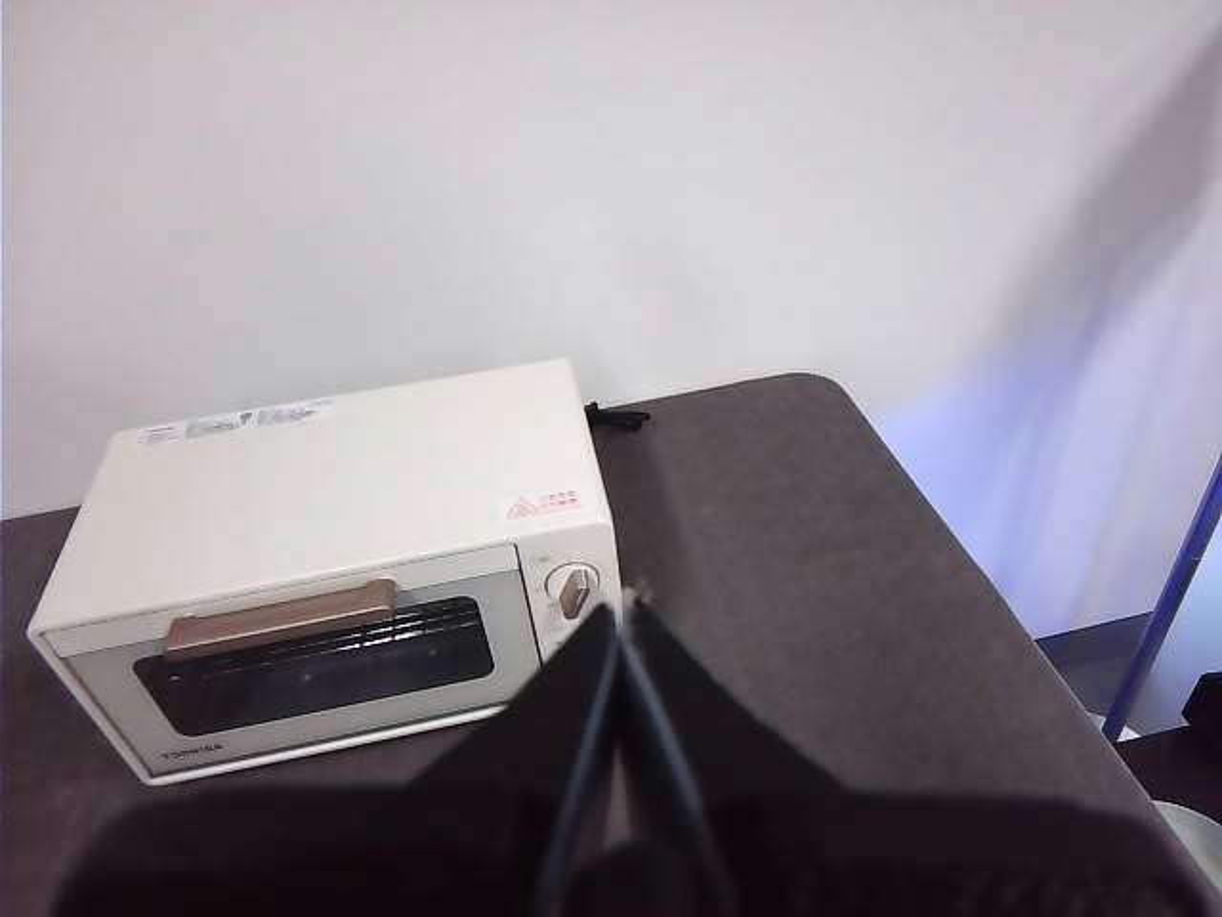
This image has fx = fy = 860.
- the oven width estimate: 35 cm
